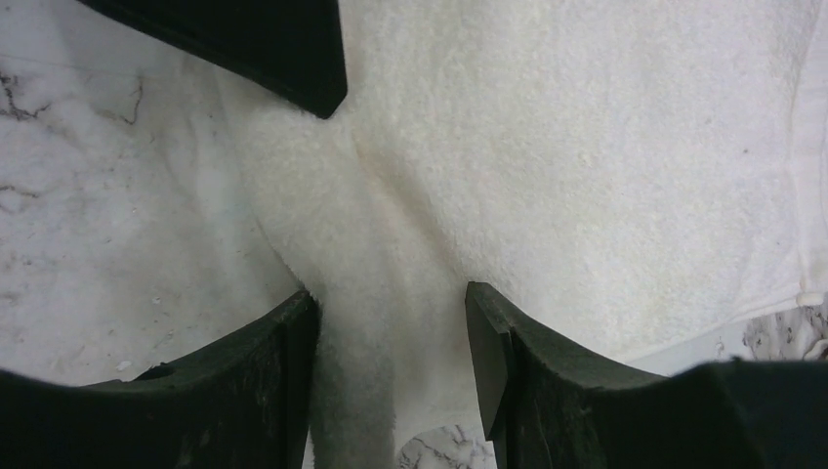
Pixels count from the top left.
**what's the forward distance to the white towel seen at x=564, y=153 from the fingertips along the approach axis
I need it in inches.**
Roughly 1.9 in ahead of the tips.

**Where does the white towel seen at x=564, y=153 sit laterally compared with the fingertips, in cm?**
My estimate is 6.5 cm right.

